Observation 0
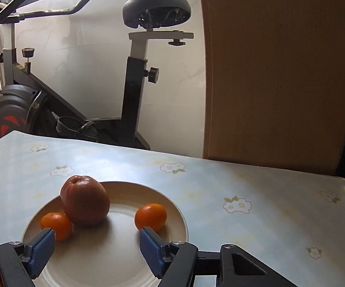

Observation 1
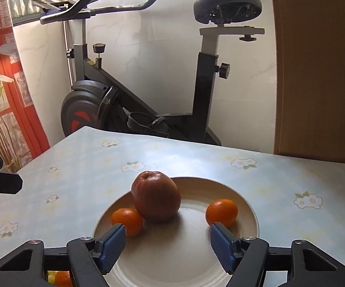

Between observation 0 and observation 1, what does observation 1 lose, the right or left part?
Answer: right
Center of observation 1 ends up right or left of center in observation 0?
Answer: left
